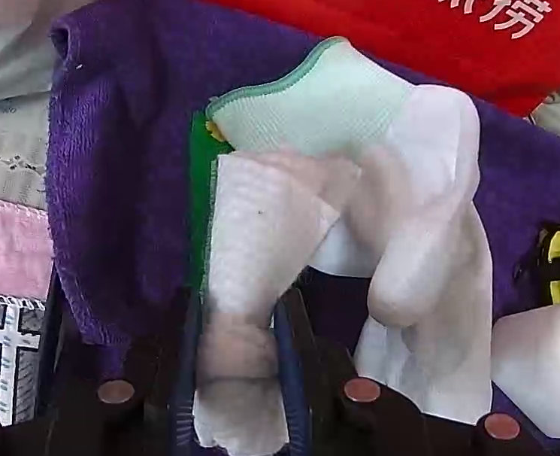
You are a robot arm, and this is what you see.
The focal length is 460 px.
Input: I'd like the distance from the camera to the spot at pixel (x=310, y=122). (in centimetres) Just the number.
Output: 17.6
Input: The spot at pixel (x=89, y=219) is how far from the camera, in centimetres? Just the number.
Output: 13.2
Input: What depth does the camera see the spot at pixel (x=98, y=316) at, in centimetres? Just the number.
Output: 12.6
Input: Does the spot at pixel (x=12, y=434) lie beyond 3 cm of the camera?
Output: yes
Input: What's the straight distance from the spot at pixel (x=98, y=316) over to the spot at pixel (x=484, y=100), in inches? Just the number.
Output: 8.5
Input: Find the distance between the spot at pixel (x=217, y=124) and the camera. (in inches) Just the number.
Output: 7.3
